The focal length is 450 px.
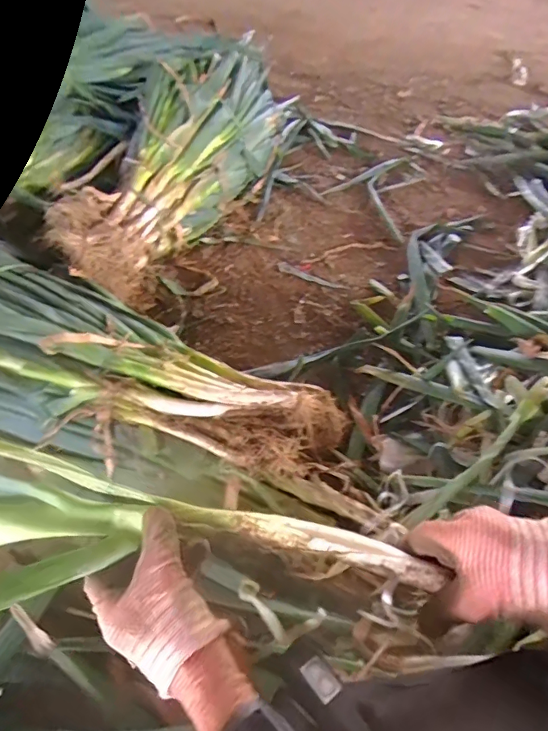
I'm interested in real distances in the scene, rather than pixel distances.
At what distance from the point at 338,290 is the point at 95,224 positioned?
537 millimetres

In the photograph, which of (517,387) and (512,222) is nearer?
(517,387)

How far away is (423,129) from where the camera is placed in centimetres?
153.9

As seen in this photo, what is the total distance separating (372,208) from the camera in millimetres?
1244

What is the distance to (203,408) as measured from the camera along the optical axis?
73.7cm

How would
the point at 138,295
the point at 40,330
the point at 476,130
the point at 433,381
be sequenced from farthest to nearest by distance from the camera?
the point at 476,130
the point at 138,295
the point at 433,381
the point at 40,330

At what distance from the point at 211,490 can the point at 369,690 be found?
0.439 metres

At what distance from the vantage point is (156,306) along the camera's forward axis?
3.286 ft

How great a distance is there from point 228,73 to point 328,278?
640 millimetres

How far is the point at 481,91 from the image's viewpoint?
1719 mm

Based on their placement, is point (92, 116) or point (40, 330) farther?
point (92, 116)

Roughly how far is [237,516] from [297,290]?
0.770 meters

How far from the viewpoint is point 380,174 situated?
1.320 m

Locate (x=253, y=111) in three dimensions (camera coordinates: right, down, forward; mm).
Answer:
(-57, -720, 1288)

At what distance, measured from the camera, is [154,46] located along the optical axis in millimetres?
1184

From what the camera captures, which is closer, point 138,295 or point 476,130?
point 138,295

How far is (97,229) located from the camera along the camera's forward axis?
2.959ft

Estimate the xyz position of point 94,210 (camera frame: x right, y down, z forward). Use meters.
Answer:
(-0.364, -0.314, 0.922)

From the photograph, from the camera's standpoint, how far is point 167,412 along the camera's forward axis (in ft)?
2.411

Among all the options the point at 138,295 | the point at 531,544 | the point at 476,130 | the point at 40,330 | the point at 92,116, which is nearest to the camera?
the point at 531,544

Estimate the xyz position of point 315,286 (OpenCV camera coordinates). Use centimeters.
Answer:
(9.6, -18.4, 106.1)

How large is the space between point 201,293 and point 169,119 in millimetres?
413

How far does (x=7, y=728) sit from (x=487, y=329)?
0.967 m
